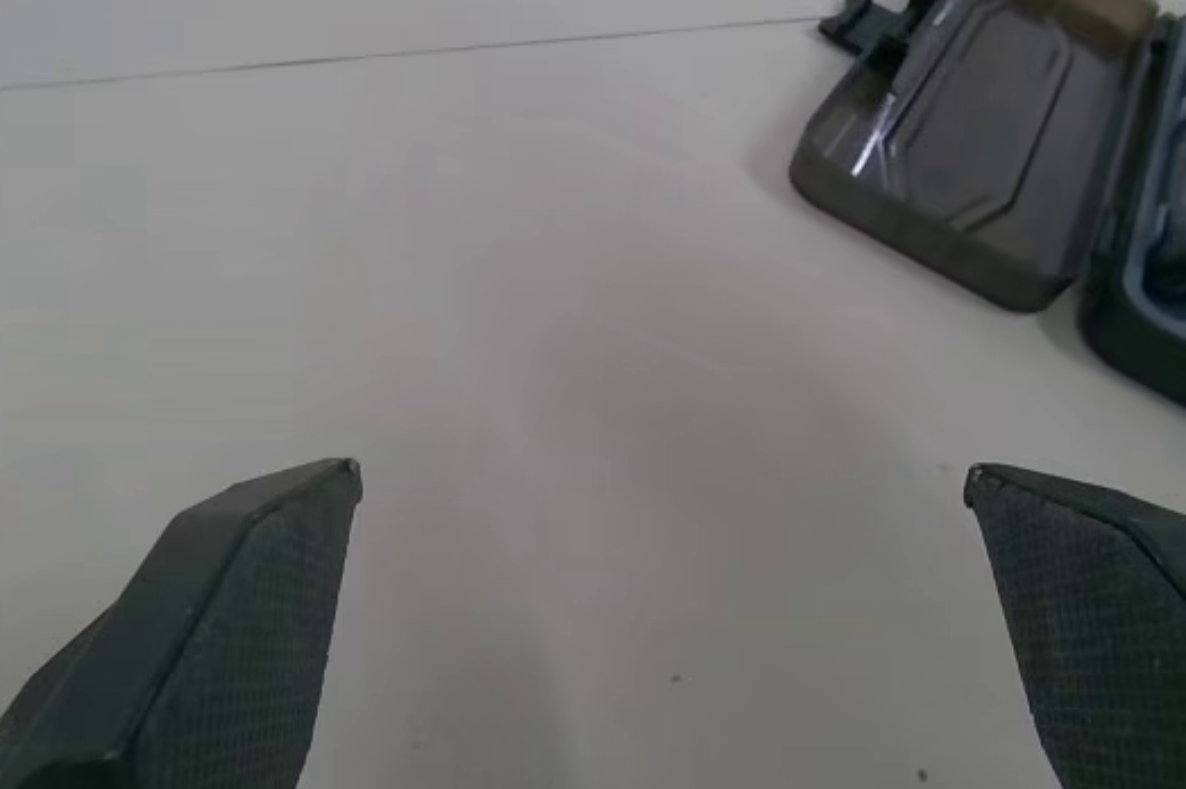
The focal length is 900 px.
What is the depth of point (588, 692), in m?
0.140
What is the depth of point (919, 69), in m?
0.274
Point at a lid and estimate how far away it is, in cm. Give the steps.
Position in the image: (962, 146)
Edges: (821, 30), (1115, 167)
Apparent size = √((1115 − 821)² + (167 − 30)²) = 324 px
Actual size ≈ 9.7 cm
Distance = focal length × actual size / apparent size = 900 × 9.7 / 324 = 26.9 cm
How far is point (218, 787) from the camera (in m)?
0.066
